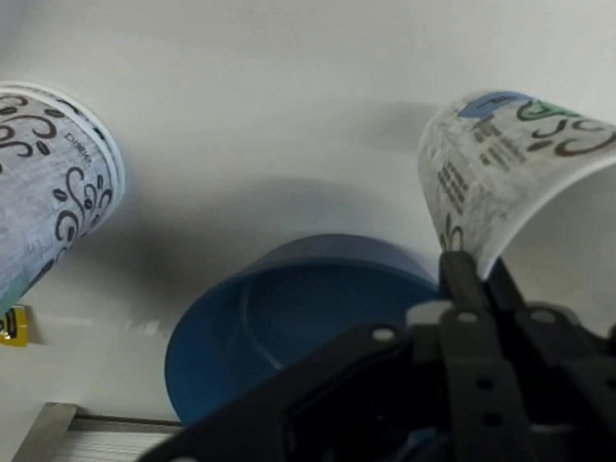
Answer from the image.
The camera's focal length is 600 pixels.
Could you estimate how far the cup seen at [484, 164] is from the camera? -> 17.4 centimeters
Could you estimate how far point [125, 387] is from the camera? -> 45.0 centimeters
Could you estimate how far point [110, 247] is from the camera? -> 37.4 centimeters
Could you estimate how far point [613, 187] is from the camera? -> 19.6 centimeters
